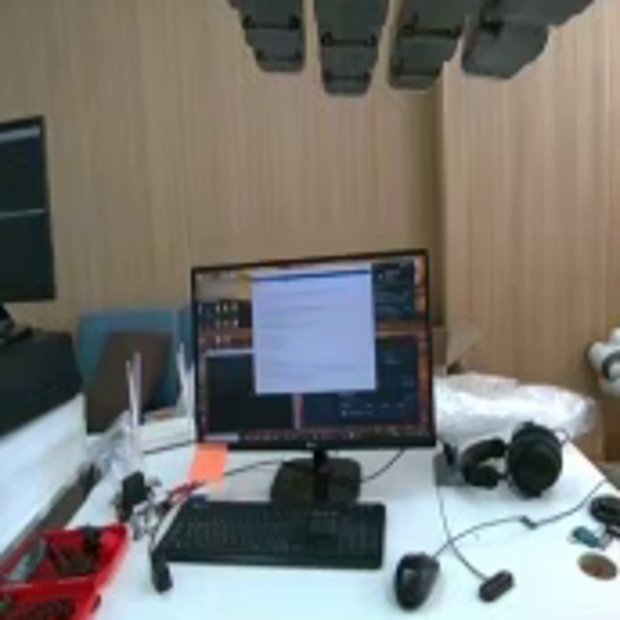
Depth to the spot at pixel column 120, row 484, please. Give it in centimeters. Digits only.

119.9

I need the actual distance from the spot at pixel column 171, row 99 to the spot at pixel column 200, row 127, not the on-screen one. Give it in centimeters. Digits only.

19.0

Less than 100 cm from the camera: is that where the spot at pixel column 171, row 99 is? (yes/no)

No

